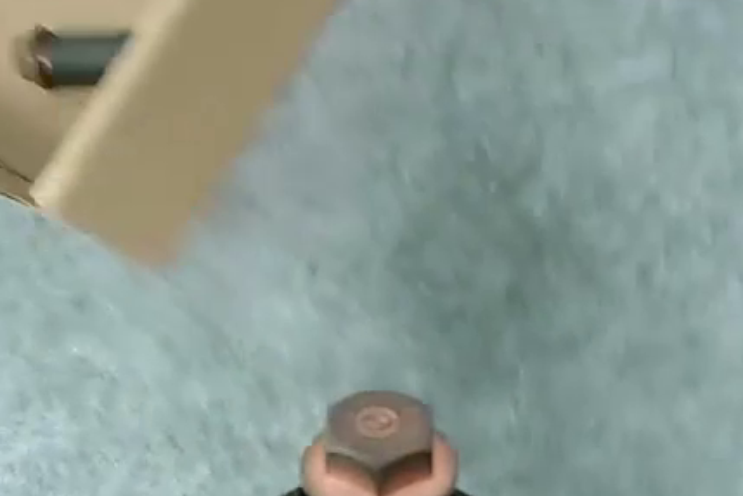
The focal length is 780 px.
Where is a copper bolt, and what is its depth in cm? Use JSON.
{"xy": [378, 467], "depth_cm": 11.2}
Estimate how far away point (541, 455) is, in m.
0.244
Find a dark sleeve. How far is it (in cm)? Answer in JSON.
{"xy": [73, 58], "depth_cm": 26.5}
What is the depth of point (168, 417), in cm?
26.3
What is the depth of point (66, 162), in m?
0.206
